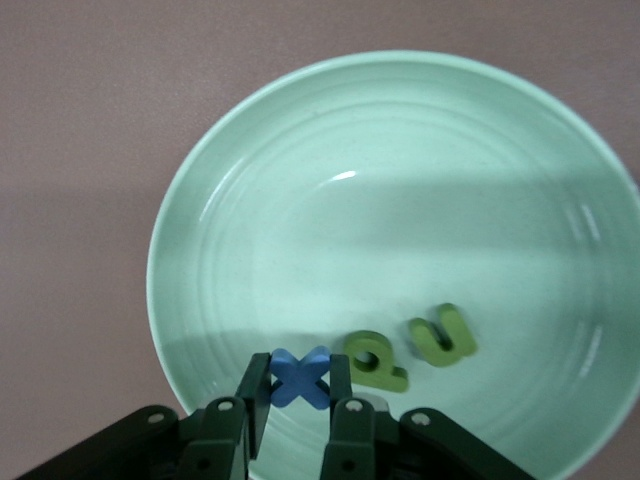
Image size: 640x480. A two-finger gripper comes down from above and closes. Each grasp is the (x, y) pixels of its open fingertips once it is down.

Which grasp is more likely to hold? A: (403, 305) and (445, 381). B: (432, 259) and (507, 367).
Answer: A

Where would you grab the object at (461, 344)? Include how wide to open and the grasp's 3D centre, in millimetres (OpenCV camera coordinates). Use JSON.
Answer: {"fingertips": [[399, 304], [487, 366]], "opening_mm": 48, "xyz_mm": [53, 41, 171]}

